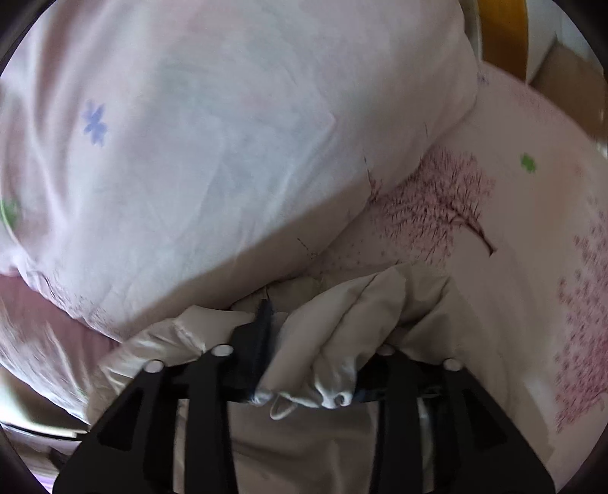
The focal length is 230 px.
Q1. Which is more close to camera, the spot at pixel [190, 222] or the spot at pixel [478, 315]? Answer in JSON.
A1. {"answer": "spot at pixel [190, 222]"}

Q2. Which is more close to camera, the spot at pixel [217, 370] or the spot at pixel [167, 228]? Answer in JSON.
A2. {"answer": "spot at pixel [217, 370]"}

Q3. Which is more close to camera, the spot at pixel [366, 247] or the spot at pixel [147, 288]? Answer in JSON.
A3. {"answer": "spot at pixel [147, 288]"}

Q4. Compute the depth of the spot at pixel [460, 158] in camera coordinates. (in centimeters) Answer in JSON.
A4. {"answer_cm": 17.2}

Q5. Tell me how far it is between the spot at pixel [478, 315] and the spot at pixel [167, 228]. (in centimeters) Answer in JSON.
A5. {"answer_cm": 20.4}

